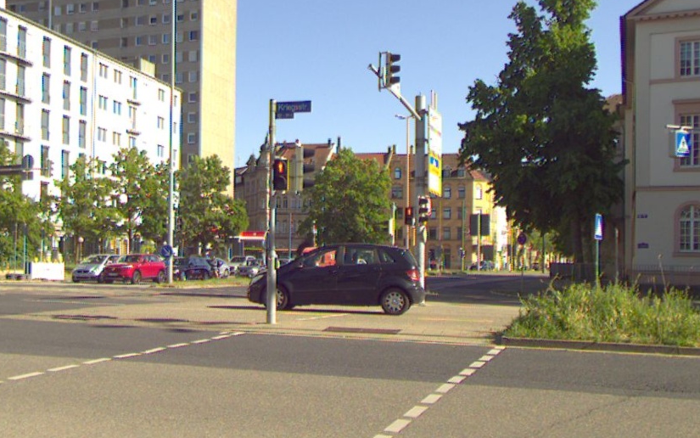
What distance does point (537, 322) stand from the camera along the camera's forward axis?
13430 mm

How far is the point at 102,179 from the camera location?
59.7 m

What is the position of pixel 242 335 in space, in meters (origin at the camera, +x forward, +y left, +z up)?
(12.62, 1.66, -1.71)

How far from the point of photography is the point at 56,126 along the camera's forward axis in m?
65.1

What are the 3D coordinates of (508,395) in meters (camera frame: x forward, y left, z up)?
(8.31, -1.47, -1.61)

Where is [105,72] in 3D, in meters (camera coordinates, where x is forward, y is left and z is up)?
(73.00, 22.02, 12.69)

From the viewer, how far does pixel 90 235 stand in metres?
70.1

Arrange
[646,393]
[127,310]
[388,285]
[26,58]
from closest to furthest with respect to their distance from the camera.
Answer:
[646,393]
[127,310]
[388,285]
[26,58]

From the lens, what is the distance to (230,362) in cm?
951

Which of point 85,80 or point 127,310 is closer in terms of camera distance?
point 127,310

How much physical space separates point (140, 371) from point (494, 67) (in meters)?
42.2

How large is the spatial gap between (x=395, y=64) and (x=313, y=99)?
21.4ft

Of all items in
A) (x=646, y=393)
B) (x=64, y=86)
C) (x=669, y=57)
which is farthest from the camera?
(x=64, y=86)

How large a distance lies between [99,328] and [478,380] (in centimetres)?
638

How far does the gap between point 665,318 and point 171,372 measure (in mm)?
7940

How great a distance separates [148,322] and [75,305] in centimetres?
387

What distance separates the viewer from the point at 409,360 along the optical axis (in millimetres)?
10464

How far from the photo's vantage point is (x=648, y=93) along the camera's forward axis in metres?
42.6

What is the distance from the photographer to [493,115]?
48.7m

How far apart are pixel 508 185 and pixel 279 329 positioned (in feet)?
103

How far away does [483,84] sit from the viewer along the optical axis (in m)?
47.3

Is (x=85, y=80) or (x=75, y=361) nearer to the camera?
(x=75, y=361)
